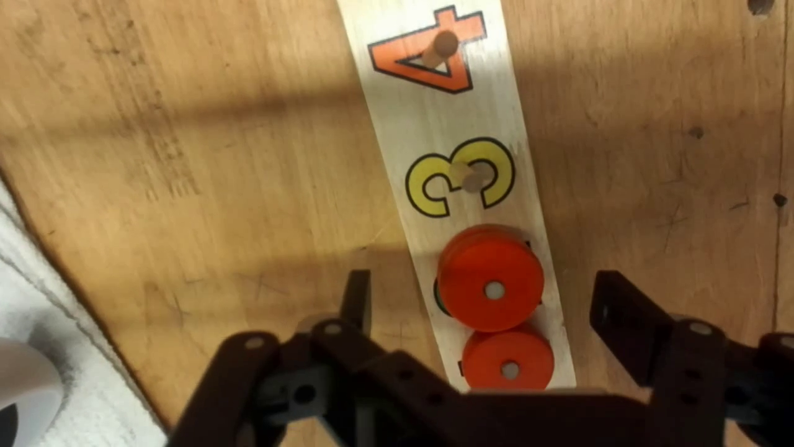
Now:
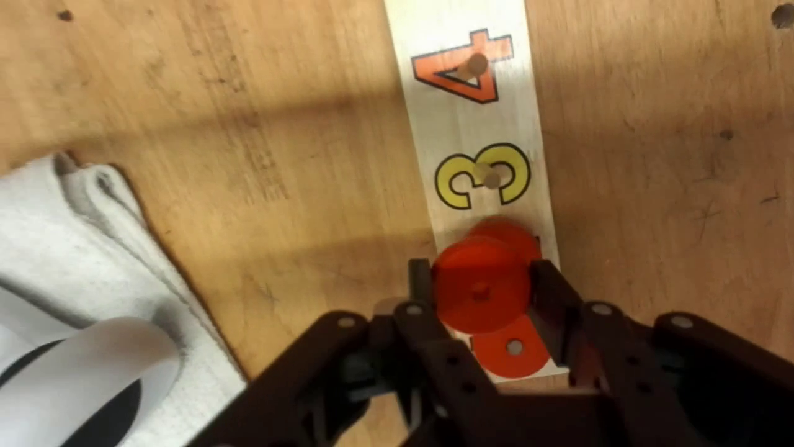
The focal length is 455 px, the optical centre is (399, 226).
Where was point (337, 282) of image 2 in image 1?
[260, 293]
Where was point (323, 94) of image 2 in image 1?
[240, 71]
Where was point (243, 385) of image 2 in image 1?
[146, 413]
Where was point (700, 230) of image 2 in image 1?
[666, 239]
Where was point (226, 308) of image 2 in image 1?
[124, 324]
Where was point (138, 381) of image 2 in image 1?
[12, 409]
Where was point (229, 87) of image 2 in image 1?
[125, 60]
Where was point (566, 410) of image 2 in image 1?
on the gripper
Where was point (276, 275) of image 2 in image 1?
[186, 285]
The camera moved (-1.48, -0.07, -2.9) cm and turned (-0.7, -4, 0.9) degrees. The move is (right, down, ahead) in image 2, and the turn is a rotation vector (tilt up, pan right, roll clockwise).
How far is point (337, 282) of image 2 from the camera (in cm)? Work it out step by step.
In image 1: (260, 293)
Lens distortion: small
Corrected for the turn = (260, 293) rotated by (0.7, 4, -0.9) degrees = (295, 288)
Parallax in x = 295 − 337 = -42 px
Pixels from centre = 295 − 399 = -104 px
Depth = (focal length × move right − pixels from centre × move ahead) ÷ parallax = (455 × (-1.48) − (-104) × (-2.9)) ÷ (-42) = (-673.4 − 301.6) ÷ (-42) = -975 ÷ (-42) = 23.2 cm
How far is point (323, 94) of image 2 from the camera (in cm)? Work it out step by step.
In image 1: (240, 71)
Lens distortion: small
Corrected for the turn = (240, 71) rotated by (0.7, 4, -0.9) degrees = (272, 70)
Parallax in x = 272 − 323 = -51 px
Pixels from centre = 272 − 399 = -127 px
Depth = (focal length × move right − pixels from centre × move ahead) ÷ parallax = (455 × (-1.48) − (-127) × (-2.9)) ÷ (-51) = (-673.4 − 368.3) ÷ (-51) = -1041.7 ÷ (-51) = 20.4 cm
